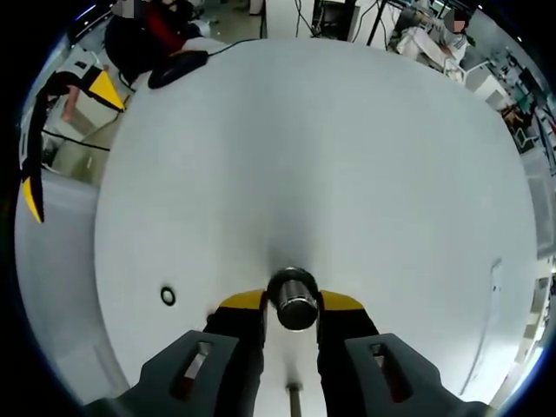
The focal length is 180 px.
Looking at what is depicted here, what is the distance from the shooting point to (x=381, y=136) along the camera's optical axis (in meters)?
0.172

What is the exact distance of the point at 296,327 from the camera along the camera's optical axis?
0.074m

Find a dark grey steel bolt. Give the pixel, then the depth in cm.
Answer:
(294, 300), 7.7 cm

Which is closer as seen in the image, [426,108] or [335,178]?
[335,178]

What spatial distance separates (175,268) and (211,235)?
5.0 cm

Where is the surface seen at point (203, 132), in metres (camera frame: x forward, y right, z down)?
(0.173, -0.088, -0.086)

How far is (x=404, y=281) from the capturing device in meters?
0.138

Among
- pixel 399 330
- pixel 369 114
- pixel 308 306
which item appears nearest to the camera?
pixel 308 306

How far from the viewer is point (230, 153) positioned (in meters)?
0.166

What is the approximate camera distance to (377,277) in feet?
0.460

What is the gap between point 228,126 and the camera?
17.3 cm

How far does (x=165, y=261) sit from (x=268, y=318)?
0.351 ft

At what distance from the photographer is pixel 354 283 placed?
0.458ft

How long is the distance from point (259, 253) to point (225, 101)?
17.6 cm

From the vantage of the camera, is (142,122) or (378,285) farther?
(142,122)

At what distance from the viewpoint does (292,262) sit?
0.473 ft

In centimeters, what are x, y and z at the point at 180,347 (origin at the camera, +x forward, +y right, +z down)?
(4.6, -3.9, 5.1)

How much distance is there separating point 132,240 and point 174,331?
105 millimetres
